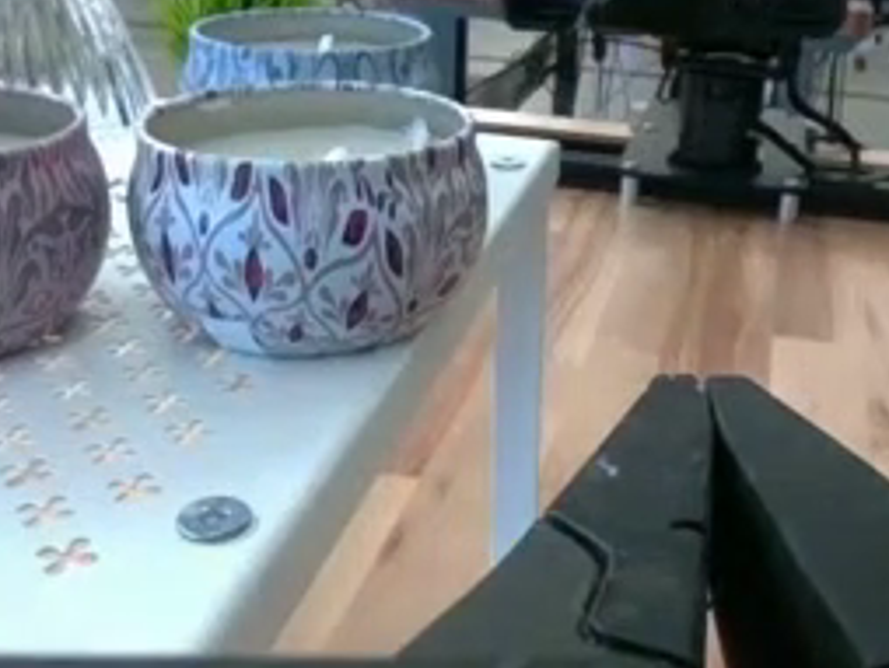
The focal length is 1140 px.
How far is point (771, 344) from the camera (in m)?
0.578
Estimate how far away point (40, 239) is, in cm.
18.2
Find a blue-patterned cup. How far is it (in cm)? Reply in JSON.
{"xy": [264, 47], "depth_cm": 28.6}
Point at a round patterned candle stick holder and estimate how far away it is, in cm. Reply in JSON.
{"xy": [15, 22], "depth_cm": 28.2}
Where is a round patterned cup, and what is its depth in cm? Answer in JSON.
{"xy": [302, 187], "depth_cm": 18.5}
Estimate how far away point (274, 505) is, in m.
0.152
